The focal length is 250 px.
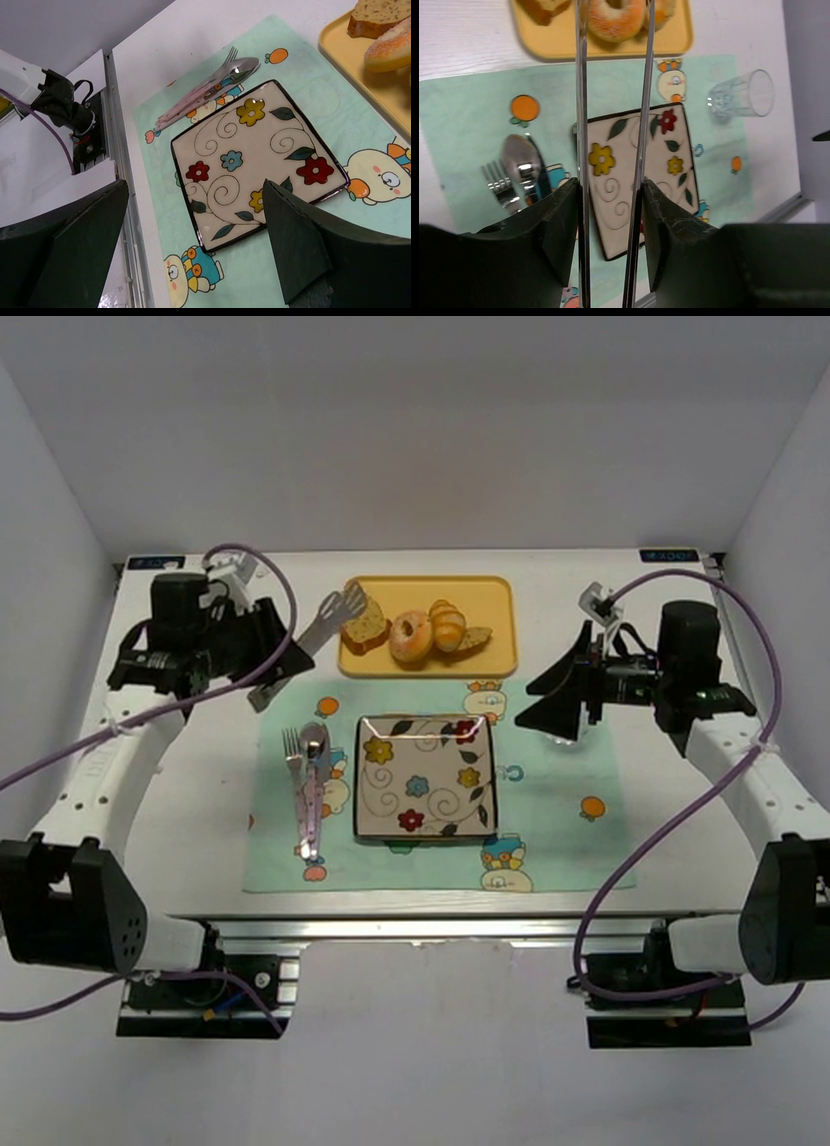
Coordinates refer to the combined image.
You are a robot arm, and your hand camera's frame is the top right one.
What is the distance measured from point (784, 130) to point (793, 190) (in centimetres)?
17.7

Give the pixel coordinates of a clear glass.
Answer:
[740, 96]

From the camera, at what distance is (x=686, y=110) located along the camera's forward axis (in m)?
0.469

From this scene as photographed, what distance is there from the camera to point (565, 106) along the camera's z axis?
1.139 ft

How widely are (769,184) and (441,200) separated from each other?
0.673m

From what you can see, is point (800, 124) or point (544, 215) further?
point (800, 124)

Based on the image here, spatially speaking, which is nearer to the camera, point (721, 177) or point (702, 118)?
point (702, 118)

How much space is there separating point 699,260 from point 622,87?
0.368 metres

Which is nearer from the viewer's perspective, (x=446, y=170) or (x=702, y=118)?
(x=446, y=170)

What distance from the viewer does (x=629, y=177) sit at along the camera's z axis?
397 millimetres

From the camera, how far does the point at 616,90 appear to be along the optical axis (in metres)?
0.389

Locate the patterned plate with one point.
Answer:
(630, 172)

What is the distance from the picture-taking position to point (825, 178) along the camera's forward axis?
695 millimetres

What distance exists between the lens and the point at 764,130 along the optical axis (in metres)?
0.607

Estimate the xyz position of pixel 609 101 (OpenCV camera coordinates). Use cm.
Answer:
(-1.7, -8.3, 38.2)

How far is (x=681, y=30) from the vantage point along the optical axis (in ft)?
1.494

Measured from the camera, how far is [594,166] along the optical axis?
35.9 cm

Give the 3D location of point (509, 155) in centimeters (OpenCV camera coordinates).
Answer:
(-13.5, 0.0, 30.7)

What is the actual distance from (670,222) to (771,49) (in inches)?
27.60
